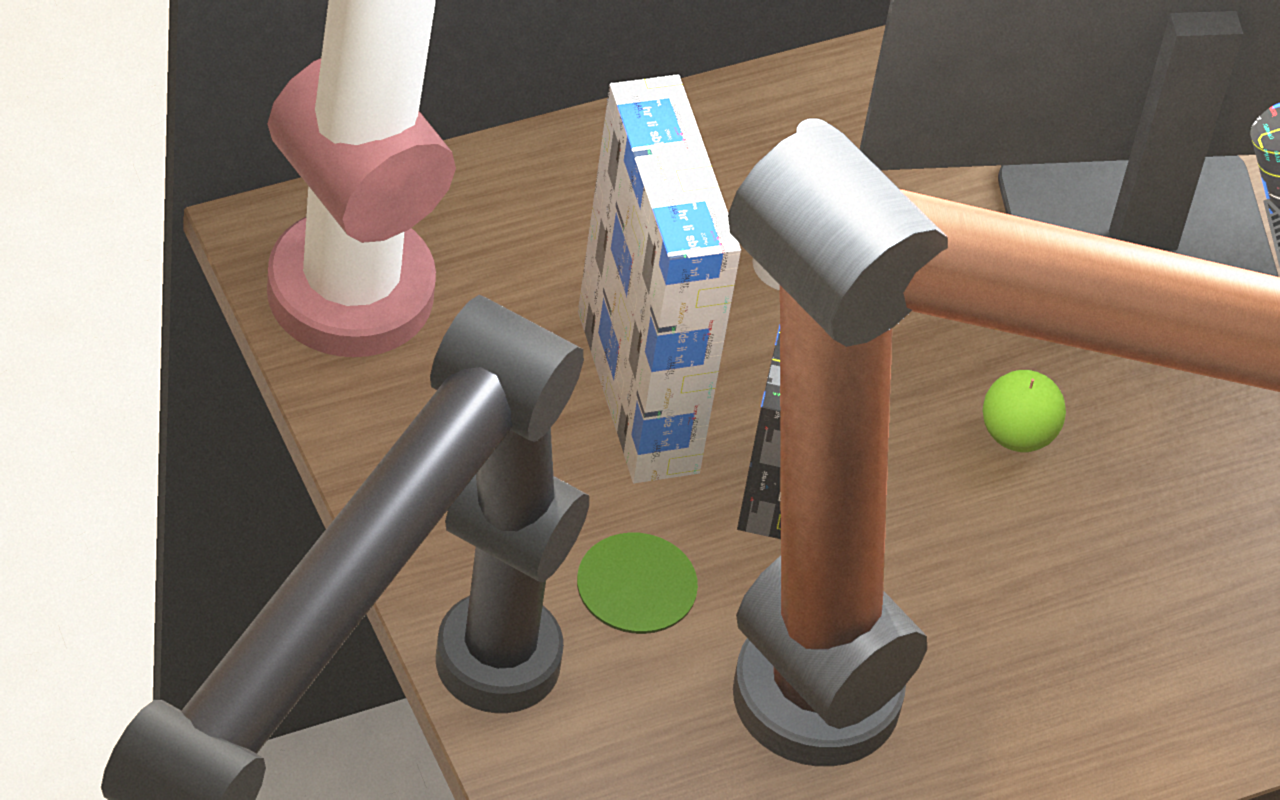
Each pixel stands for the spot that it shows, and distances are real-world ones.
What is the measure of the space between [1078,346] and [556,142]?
0.88 metres

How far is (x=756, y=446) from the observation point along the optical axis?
3433 millimetres

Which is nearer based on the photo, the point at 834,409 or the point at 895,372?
the point at 834,409

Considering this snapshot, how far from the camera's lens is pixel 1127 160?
379.6 cm

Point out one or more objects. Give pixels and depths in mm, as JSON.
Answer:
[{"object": "box", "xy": [657, 278], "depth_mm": 3364}, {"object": "coaster", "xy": [637, 583], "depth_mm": 3474}]

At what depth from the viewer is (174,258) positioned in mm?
3717

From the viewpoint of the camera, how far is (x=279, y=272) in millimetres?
3592

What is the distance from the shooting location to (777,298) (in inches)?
144.64

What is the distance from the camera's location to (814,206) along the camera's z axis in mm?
2863

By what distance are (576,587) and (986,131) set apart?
519 mm

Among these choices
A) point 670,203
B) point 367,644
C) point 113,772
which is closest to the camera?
point 113,772

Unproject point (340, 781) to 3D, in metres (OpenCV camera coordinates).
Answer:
(-0.296, 0.376, 4.350)

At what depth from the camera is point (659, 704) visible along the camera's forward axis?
3.41 m

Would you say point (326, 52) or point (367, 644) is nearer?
point (326, 52)

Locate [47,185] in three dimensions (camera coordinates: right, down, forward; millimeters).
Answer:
(-643, -233, 4784)

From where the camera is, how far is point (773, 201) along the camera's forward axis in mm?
2877

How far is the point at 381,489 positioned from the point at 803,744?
0.53m

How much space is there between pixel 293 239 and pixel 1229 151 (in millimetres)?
784
